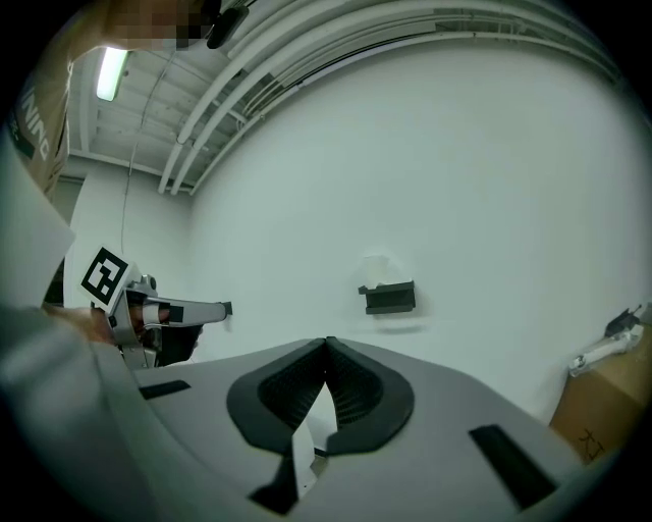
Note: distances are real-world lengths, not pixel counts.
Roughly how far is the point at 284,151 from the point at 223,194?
2.437 feet

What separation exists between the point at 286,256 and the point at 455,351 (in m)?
0.786

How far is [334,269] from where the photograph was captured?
23.96 inches

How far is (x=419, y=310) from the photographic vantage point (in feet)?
1.492

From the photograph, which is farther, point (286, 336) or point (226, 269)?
point (226, 269)

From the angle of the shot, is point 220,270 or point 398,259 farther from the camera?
point 220,270

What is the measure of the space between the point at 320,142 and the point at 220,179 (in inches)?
45.67

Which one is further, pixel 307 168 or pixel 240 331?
pixel 240 331

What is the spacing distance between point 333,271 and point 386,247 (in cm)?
22.3

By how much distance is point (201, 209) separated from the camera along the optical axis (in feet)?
4.679

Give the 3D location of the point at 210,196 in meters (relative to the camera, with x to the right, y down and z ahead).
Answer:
(-1.222, -0.672, 1.321)

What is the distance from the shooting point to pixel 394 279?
45.5 centimetres

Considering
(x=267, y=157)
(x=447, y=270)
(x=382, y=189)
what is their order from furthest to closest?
(x=267, y=157)
(x=382, y=189)
(x=447, y=270)

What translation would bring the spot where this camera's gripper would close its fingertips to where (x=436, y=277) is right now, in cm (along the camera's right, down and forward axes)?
(36.2, 0.4, 33.0)

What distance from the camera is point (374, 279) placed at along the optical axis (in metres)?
0.449

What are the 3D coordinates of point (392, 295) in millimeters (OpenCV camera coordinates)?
(226, 120, 499)

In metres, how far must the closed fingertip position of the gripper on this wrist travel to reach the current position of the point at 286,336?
0.709

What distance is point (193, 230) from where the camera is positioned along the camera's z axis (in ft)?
4.961

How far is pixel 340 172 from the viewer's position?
623 millimetres

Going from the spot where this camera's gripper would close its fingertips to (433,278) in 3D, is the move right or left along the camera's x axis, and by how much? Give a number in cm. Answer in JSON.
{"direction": "right", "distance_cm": 35.3}

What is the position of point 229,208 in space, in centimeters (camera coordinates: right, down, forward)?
(-76.3, -40.7, 106.0)

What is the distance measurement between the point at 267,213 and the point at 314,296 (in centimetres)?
53.8

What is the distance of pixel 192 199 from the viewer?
5.548ft

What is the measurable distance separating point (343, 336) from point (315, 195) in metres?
0.624

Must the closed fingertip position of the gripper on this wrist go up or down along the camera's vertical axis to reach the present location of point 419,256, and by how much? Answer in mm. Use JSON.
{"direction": "up", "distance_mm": 66}

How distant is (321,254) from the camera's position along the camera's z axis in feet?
2.103

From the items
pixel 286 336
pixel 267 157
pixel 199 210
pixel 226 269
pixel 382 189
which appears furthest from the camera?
pixel 199 210
